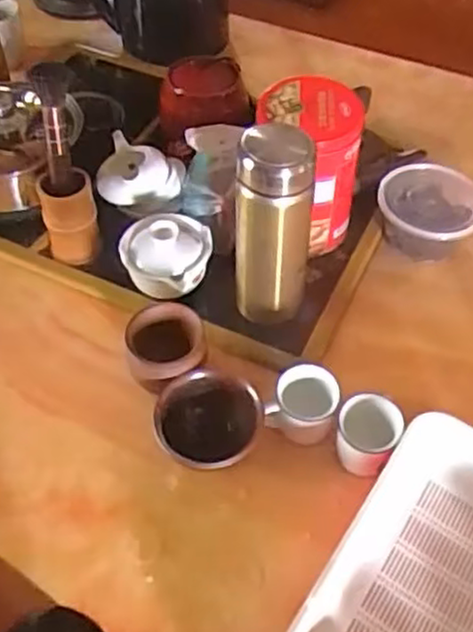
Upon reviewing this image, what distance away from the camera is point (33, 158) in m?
0.697

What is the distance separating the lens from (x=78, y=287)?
72.2cm

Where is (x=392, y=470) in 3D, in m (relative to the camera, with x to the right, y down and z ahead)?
(0.120, 0.117, 0.562)

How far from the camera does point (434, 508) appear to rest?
0.599 metres

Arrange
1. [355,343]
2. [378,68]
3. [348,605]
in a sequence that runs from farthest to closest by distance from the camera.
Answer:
1. [378,68]
2. [355,343]
3. [348,605]

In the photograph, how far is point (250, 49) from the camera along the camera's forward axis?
2.989 feet

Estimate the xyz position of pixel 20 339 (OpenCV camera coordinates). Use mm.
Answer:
(-201, 20, 687)

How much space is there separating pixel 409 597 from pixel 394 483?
82mm

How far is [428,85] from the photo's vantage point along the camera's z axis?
35.71 inches

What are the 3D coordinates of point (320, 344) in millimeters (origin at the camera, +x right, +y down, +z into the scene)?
(82, 26, 694)

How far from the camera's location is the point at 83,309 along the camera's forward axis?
27.82 inches

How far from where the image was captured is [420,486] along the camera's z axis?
1.953ft

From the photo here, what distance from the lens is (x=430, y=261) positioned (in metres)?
0.754

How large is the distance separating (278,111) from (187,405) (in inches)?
11.05

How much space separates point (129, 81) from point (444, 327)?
0.517 m

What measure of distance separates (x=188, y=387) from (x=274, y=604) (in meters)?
0.176

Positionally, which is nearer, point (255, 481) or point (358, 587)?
point (358, 587)

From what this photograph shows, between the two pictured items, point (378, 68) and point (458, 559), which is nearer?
point (458, 559)

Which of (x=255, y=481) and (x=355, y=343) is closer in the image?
(x=255, y=481)

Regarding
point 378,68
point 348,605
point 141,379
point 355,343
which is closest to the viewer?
point 348,605

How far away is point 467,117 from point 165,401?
0.564 meters

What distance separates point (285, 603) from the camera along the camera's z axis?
1.852ft

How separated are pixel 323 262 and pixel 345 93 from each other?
0.618 feet
